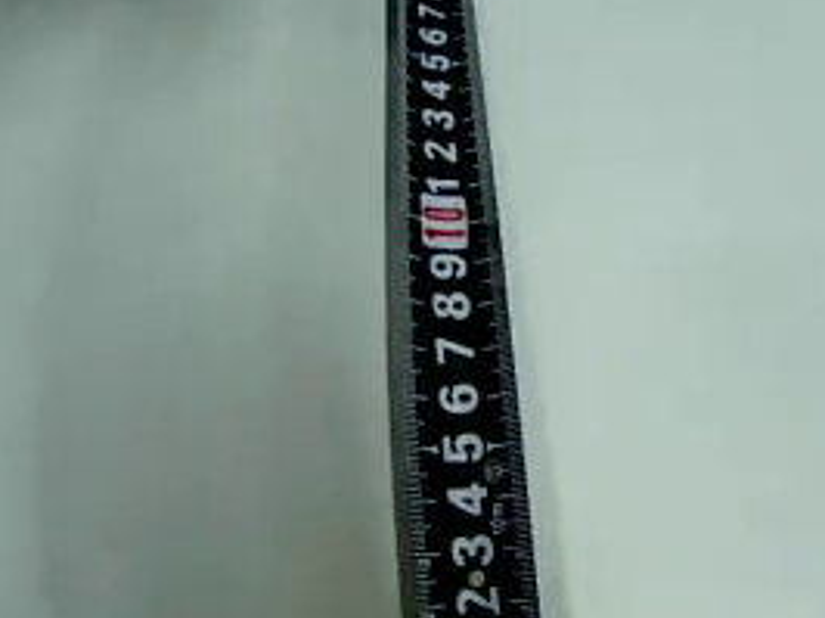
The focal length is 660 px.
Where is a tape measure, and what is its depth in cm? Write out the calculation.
Location: (457, 417)
Opposite edges: (394, 312), (508, 302)
Apparent size = sqrt((508 - 394)^2 + (312 - 302)^2) = 114 px
Physical size ≈ 2.4 cm
Depth = focal length * physical size / apparent size = 660 * 2.4 / 114 = 13.9 cm
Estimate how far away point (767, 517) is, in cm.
13.3
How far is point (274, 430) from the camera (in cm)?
14.2
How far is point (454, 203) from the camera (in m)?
0.148
